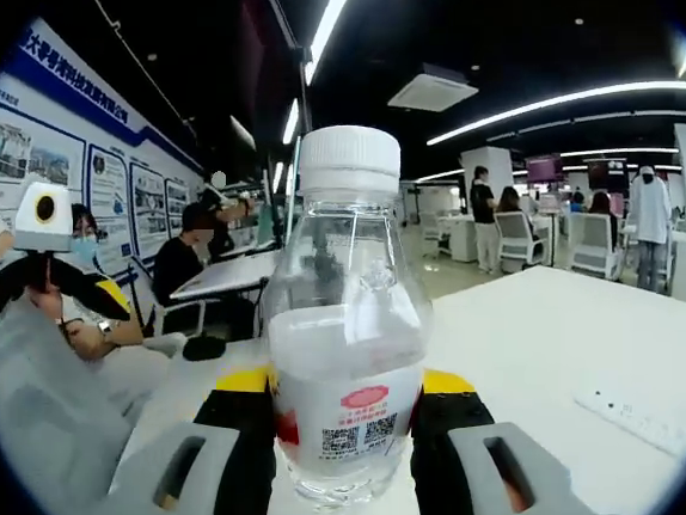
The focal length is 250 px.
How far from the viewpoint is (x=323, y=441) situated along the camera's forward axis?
0.206 feet

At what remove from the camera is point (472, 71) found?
2219mm

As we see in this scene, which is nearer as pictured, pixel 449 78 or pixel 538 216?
pixel 449 78

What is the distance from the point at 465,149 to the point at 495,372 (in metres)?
6.19

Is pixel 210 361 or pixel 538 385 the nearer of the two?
pixel 538 385

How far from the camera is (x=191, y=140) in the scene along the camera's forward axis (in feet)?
11.53

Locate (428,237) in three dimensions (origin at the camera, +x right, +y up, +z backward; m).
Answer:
(1.696, 0.405, -4.780)

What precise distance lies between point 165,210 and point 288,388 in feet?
11.97

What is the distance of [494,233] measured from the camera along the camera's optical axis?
2788 millimetres

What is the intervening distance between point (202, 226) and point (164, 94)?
90.69 inches

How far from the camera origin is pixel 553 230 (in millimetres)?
2409

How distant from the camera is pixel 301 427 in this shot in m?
0.06

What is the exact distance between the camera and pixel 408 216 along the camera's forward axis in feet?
17.85

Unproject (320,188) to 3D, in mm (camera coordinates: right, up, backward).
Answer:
(-6, 19, -66)

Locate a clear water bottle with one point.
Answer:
(345, 327)

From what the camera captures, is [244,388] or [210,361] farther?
[210,361]

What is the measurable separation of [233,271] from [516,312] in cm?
65.3

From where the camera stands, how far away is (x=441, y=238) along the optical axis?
14.589ft
